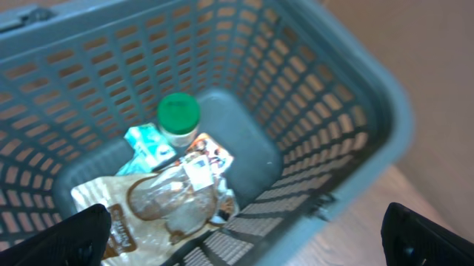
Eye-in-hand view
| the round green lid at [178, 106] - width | 6 cm |
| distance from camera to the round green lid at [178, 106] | 38 cm |
